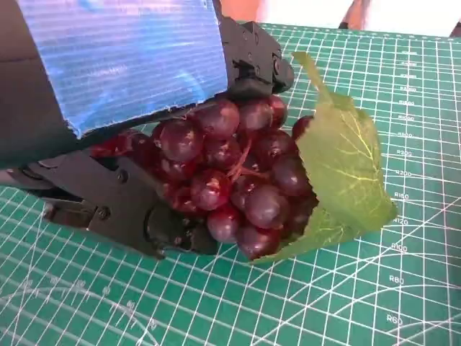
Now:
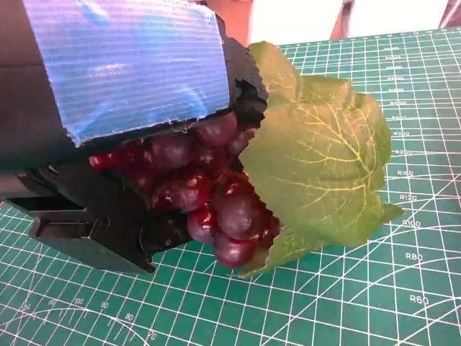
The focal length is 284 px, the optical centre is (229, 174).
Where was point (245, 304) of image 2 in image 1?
[240, 305]
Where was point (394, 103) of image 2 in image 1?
[402, 117]
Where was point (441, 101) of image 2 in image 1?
[447, 123]
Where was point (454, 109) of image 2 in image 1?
[458, 134]
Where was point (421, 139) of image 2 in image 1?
[421, 162]
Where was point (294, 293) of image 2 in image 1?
[286, 300]
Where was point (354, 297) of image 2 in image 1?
[339, 311]
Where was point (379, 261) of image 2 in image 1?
[366, 280]
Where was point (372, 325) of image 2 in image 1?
[352, 338]
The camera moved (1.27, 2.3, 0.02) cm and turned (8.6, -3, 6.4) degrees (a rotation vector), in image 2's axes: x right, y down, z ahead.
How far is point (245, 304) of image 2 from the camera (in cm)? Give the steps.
Match in image 1: (240, 305)
Lens distortion: small
Corrected for the turn = (240, 305) rotated by (-8.6, 3, -6.4) degrees = (275, 359)
Disparity in y = 359 - 304 = 55 px
Pixels from centre = 359 - 174 = 185 px
Depth = (focal length × move down - pixels from centre × move ahead) / disparity = (284 × 2.3 - 185 × 0.02) / 55 = (653.2 - 3.7) / 55 = 649.5 / 55 = 11.8 cm
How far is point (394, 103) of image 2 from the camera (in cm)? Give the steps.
Match in image 1: (402, 117)
Lens distortion: small
Corrected for the turn = (402, 117) rotated by (-8.6, 3, -6.4) degrees = (413, 139)
Disparity in y = 139 - 103 = 36 px
Pixels from centre = 139 - 174 = -35 px
Depth = (focal length × move down - pixels from centre × move ahead) / disparity = (284 × 2.3 - (-35) × 0.02) / 36 = (653.2 - (-0.7)) / 36 = 653.9 / 36 = 18.2 cm
